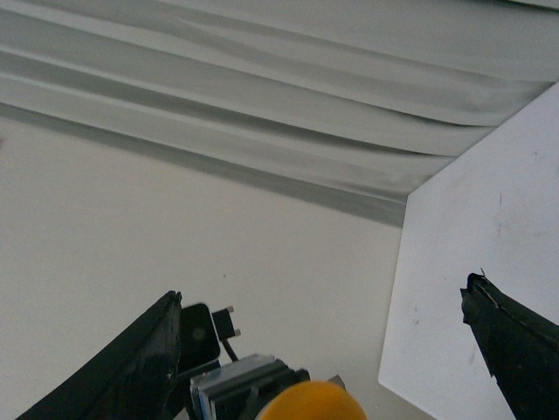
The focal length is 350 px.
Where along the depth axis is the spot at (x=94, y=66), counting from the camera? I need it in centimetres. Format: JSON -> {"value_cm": 58.4}
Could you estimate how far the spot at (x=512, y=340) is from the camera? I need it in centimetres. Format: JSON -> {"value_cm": 8.0}
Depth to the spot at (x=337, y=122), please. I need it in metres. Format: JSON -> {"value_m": 0.612}
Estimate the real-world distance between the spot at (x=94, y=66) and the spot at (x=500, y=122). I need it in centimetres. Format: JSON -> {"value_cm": 68.0}
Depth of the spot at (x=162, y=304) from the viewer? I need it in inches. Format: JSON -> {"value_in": 3.5}
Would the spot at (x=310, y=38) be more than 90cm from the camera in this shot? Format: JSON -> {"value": false}
